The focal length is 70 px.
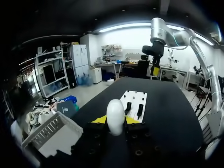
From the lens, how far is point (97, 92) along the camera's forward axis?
2.327 metres

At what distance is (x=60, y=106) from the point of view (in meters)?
0.581

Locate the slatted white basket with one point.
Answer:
(52,134)

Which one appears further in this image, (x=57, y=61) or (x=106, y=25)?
(x=106, y=25)

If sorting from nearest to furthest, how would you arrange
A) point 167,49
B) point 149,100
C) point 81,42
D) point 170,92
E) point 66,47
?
point 149,100
point 170,92
point 167,49
point 66,47
point 81,42

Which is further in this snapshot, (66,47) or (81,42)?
(81,42)

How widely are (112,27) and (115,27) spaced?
0.412 ft

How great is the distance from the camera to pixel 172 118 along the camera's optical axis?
268 millimetres

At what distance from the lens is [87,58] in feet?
11.052

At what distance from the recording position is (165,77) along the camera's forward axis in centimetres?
253.4

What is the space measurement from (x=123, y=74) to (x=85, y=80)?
1.568 meters

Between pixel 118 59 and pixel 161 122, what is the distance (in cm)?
343.8

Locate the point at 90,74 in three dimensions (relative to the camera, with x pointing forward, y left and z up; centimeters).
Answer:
(285.4, 109.3, 56.4)

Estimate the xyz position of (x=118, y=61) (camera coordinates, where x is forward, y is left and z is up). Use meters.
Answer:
(2.934, -0.068, 1.095)

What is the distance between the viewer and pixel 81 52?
2.901 meters

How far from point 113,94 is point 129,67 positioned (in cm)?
230.8

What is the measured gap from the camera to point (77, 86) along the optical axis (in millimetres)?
2929

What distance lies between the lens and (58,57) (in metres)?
2.024
